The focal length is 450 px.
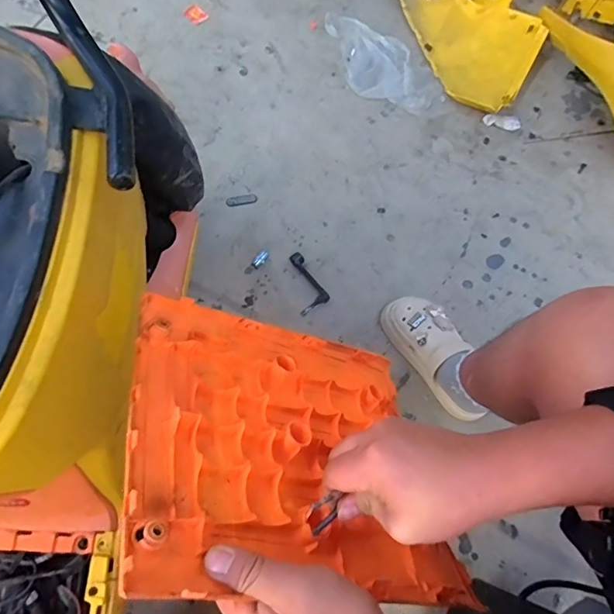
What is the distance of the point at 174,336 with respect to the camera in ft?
1.31

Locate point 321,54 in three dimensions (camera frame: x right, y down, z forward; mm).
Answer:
(38, -669, 1209)

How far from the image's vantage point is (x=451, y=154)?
1101mm

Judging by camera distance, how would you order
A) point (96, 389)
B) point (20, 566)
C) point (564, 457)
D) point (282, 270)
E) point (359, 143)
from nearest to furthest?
point (564, 457) → point (96, 389) → point (20, 566) → point (282, 270) → point (359, 143)

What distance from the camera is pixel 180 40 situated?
121.5 cm

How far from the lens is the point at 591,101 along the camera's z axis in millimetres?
1182

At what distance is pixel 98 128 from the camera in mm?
331

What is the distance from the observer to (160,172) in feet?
1.71

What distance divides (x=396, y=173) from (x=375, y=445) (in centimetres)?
88.0

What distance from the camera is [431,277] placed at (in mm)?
974

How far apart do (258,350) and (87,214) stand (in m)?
0.20

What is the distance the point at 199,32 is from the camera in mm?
1227

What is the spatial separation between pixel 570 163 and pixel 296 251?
2.289 ft

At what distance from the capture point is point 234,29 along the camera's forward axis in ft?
4.05

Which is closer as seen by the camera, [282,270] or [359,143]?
[282,270]

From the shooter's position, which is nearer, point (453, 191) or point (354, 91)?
point (453, 191)

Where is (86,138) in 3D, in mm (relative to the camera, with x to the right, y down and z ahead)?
(-164, -125, 336)

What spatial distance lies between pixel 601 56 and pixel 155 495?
48.58 inches

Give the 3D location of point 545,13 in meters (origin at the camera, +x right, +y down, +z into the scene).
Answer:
(0.599, -0.737, 1.154)

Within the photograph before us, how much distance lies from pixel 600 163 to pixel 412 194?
0.46 metres

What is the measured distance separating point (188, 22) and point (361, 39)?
1.550 ft

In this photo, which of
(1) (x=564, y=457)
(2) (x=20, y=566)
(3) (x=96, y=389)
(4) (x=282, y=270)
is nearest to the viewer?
(1) (x=564, y=457)

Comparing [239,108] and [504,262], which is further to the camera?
[239,108]
